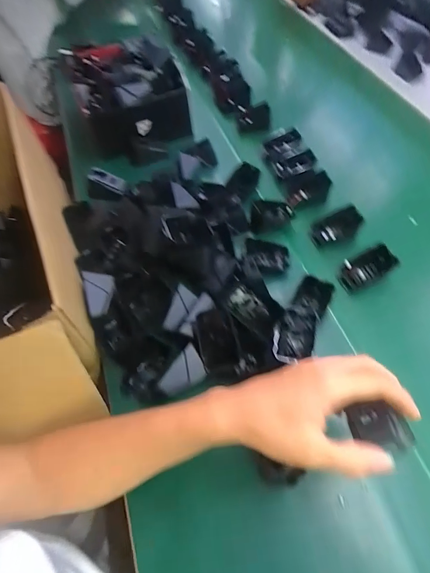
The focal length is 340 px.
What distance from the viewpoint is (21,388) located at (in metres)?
0.338

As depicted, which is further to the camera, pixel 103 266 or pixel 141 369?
pixel 103 266

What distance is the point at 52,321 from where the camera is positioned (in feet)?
1.065

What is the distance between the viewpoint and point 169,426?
0.930ft

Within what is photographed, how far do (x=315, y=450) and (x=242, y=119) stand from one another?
62.7 centimetres

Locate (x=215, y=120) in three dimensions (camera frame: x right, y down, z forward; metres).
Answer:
(0.002, -0.345, 0.710)

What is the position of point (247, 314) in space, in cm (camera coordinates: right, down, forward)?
(4.0, 3.4, 42.2)

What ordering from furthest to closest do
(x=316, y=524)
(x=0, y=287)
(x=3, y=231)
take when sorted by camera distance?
(x=3, y=231), (x=0, y=287), (x=316, y=524)

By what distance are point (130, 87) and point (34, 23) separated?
0.395m

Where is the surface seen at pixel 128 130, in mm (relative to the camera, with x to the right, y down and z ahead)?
(-157, -284, 620)

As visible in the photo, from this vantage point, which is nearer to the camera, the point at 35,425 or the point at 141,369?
the point at 35,425

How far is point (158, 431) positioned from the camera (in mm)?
286

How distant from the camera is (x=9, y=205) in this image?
72.2cm

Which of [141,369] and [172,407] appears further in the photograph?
[141,369]

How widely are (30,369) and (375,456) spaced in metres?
0.309

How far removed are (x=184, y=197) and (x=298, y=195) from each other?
0.185 m

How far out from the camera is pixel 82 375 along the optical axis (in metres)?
0.352

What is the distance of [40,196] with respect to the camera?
1.548 feet

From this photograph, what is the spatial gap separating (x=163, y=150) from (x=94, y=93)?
0.154m

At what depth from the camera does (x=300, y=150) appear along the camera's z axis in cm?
60.6

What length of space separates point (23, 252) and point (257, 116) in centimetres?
54.5

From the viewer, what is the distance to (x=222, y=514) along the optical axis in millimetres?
408

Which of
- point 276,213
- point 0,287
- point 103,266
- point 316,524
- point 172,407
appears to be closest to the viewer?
point 172,407
